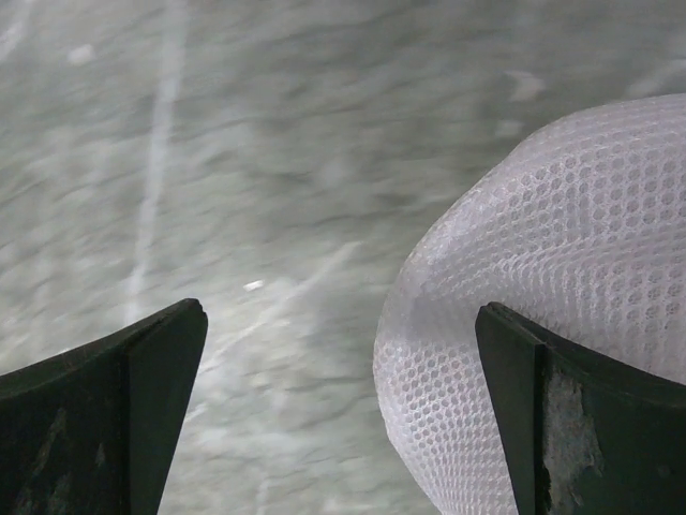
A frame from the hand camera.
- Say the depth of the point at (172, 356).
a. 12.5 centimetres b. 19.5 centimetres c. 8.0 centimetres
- a
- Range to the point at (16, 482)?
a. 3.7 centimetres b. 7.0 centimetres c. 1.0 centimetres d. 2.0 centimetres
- b
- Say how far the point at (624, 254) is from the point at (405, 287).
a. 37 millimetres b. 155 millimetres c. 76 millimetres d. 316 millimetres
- c
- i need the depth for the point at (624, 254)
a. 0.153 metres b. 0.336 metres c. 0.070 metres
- a
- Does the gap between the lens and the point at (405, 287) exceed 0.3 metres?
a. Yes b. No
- b
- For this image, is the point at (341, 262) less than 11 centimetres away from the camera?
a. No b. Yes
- a
